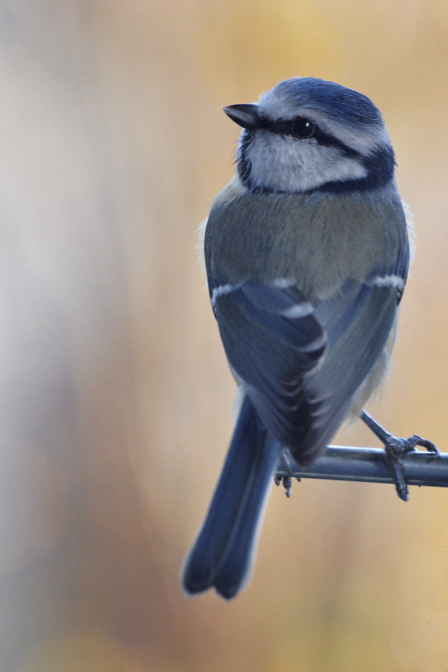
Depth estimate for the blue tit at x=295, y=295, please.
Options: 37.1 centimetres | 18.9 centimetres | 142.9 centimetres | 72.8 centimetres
18.9 centimetres
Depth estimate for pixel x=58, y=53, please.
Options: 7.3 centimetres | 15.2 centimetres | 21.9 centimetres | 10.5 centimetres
21.9 centimetres
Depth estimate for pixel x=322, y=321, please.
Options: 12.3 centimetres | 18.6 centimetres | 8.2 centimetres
18.6 centimetres
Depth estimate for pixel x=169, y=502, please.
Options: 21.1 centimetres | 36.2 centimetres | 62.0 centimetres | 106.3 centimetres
21.1 centimetres
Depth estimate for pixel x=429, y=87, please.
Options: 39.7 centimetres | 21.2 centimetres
21.2 centimetres
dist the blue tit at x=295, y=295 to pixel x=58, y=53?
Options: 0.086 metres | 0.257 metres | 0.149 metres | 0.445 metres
0.086 metres
